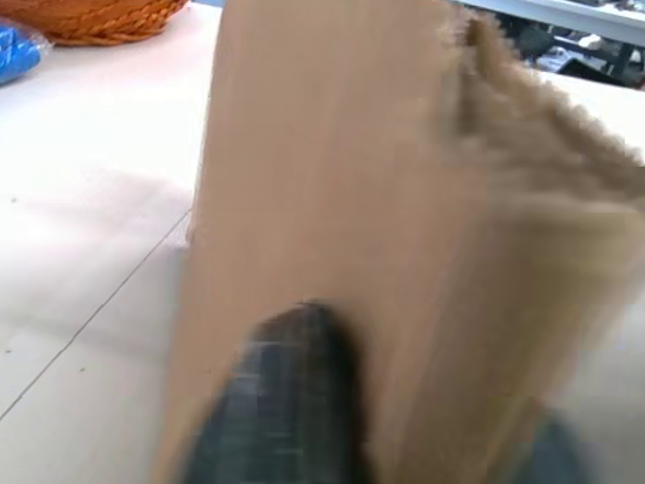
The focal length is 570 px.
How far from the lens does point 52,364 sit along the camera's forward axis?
202mm

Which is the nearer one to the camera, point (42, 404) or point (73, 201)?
point (42, 404)

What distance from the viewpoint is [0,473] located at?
0.535ft

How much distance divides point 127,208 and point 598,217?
27.1 centimetres

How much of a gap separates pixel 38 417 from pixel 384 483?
0.16 meters

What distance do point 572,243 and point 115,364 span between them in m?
0.18

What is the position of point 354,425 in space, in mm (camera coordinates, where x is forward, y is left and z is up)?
(62, -4, -20)

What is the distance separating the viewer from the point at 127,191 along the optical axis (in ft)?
1.02

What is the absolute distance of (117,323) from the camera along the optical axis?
0.737 ft

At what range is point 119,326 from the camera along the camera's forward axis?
0.733ft

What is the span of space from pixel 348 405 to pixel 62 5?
48.8cm

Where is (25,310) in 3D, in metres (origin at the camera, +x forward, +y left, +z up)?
(0.224, 0.121, -0.028)

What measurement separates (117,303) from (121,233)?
0.05 metres

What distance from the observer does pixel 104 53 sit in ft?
1.62

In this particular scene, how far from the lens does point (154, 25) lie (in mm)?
511

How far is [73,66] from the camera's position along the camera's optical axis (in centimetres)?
45.9

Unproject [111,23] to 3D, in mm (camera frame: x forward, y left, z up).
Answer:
(478, 176, 182)

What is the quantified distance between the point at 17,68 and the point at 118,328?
266 mm

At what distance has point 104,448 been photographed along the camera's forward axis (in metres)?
0.18
